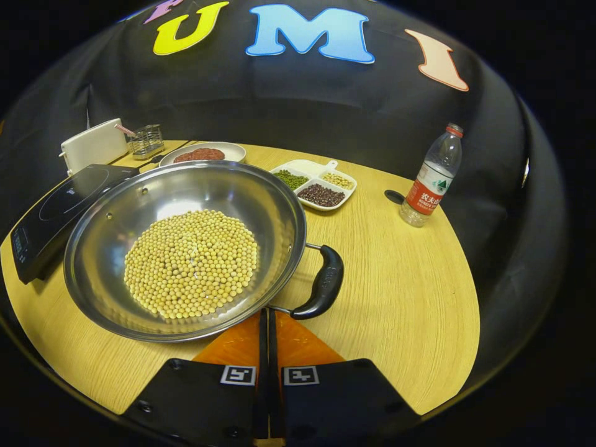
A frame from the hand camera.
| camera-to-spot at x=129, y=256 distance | 18 cm |
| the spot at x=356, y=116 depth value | 46 cm |
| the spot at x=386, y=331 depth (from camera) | 18 cm |
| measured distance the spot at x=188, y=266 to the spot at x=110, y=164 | 59 cm |
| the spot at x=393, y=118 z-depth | 44 cm |
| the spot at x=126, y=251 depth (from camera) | 18 cm |
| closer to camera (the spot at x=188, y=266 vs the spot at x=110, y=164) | the spot at x=188, y=266 |
